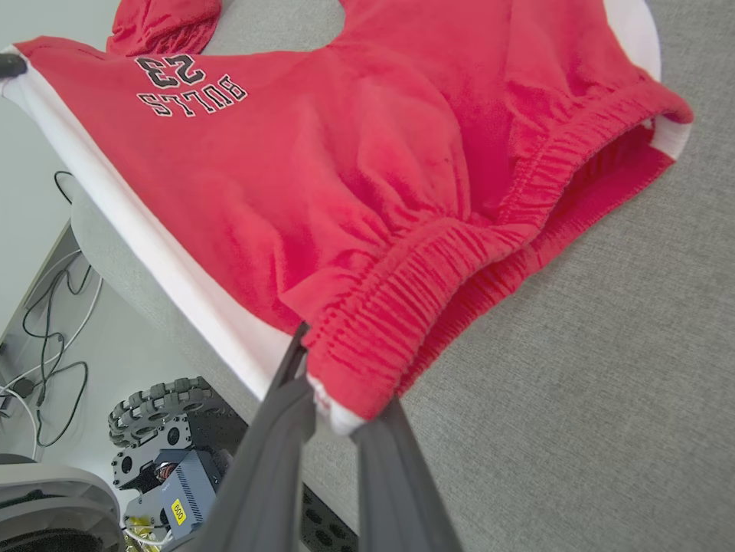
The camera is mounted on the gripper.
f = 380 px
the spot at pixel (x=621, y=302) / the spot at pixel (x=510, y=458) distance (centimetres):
8.7
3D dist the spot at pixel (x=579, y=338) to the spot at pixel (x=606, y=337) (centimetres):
1.1
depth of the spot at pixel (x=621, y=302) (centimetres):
17.5
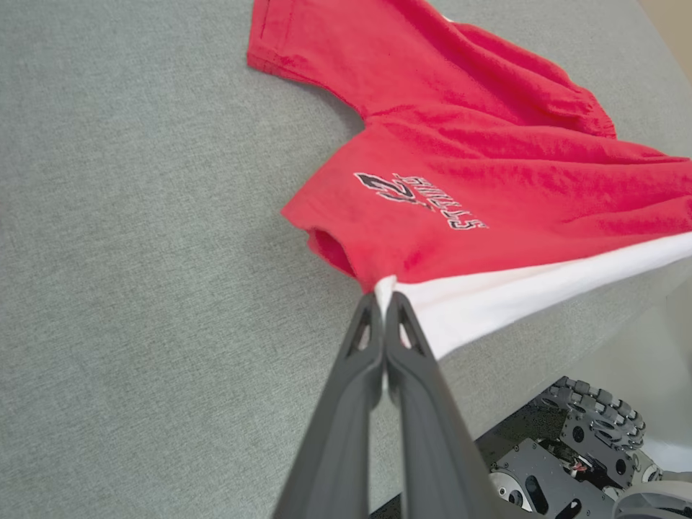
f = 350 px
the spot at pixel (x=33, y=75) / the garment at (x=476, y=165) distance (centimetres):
30.2
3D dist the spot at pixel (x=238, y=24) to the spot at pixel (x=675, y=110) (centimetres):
57.3
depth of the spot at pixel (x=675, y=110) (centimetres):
45.2
